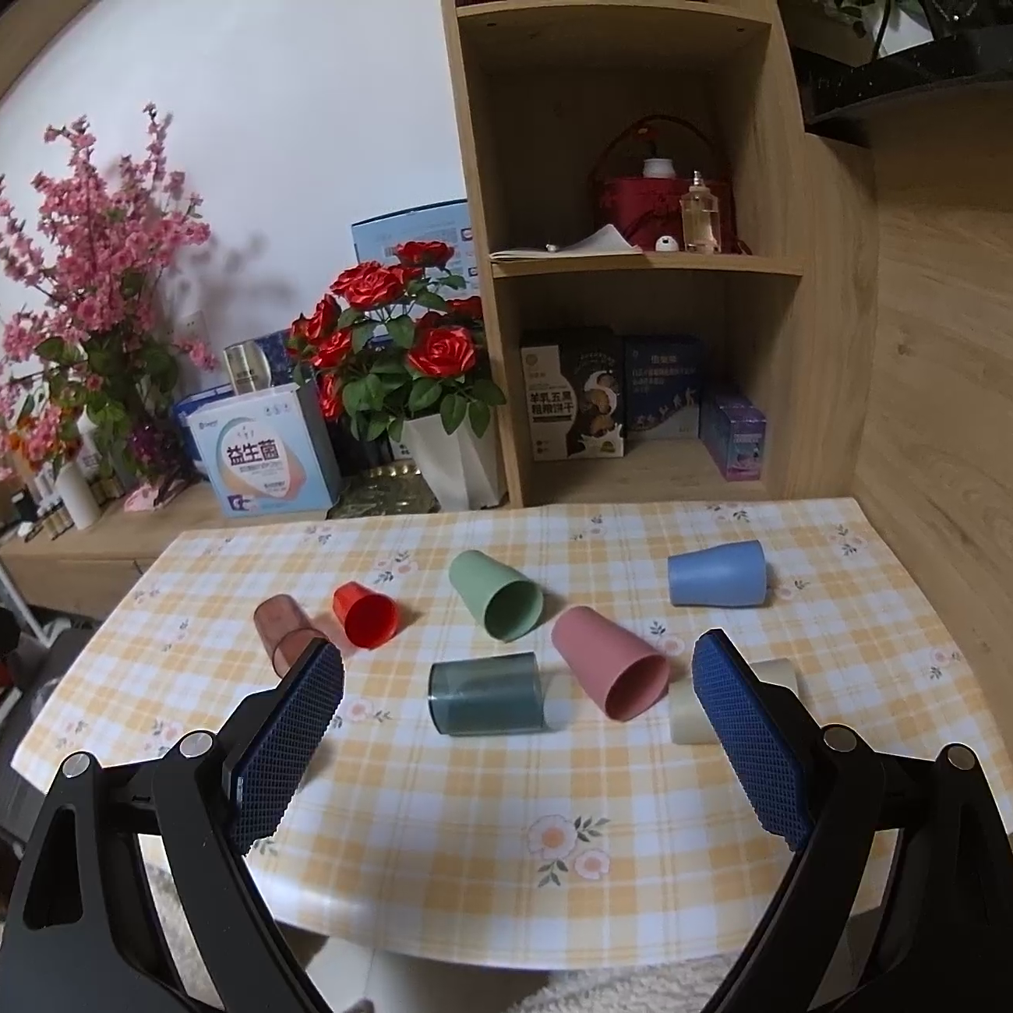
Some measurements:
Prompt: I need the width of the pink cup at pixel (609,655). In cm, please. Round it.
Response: 6 cm

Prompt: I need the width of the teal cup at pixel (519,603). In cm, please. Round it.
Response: 6 cm

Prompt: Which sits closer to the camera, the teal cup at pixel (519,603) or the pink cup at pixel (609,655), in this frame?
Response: the pink cup

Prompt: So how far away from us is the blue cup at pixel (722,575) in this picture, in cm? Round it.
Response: 47 cm

